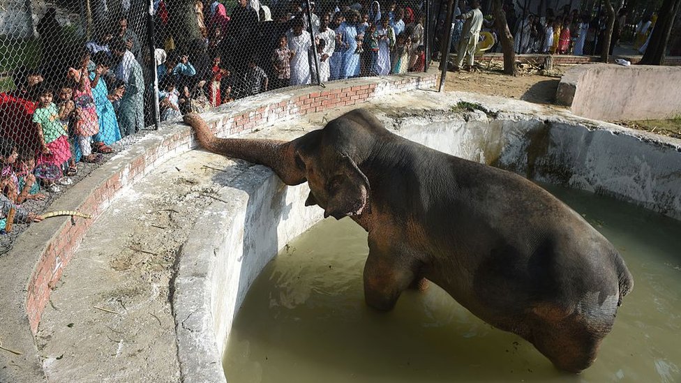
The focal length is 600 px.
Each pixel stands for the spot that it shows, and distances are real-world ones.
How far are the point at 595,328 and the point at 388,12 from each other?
323 inches

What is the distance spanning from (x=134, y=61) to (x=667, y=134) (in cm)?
1017

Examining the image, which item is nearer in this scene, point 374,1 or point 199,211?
point 199,211

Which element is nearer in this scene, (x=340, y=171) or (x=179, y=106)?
(x=340, y=171)

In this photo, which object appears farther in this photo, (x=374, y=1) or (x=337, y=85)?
(x=374, y=1)

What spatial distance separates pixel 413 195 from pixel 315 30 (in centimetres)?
536

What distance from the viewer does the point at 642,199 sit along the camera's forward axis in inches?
356

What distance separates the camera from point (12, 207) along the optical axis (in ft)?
14.8

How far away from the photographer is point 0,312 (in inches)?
137

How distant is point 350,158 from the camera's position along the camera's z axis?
218 inches

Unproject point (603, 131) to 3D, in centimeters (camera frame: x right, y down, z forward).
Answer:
(398, -91, 916)

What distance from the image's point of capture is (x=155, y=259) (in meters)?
4.67

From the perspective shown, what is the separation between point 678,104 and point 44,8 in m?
12.8

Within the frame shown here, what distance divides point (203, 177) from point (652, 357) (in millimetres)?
4717

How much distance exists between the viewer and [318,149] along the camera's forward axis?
5.88 meters

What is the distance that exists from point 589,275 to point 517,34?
1493cm

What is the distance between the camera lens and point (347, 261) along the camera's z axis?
22.9 feet

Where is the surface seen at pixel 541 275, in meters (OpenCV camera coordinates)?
(1.60, 0.67, 4.81)

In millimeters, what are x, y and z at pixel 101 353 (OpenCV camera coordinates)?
(-1444, 978, 3648)

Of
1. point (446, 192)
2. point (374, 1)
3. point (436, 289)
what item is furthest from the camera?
point (374, 1)

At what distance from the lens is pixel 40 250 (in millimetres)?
4012

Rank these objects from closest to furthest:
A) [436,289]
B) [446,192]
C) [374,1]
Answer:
[446,192] < [436,289] < [374,1]

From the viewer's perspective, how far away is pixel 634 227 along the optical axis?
28.0 feet
